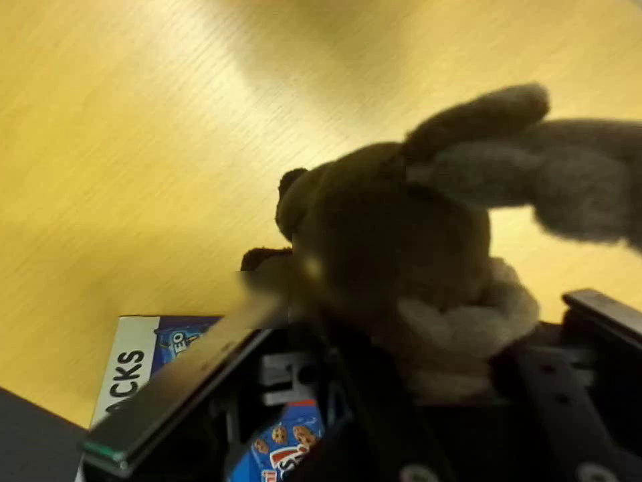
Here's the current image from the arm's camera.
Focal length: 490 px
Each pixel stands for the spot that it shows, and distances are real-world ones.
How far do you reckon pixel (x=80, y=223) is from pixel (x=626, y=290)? 0.582 m
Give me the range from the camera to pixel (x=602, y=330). 0.119 m
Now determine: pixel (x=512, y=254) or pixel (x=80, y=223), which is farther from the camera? Pixel (x=512, y=254)
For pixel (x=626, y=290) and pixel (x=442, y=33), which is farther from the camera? Pixel (x=626, y=290)
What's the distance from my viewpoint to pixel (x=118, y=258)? 0.450 m
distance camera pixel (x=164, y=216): 0.433 m
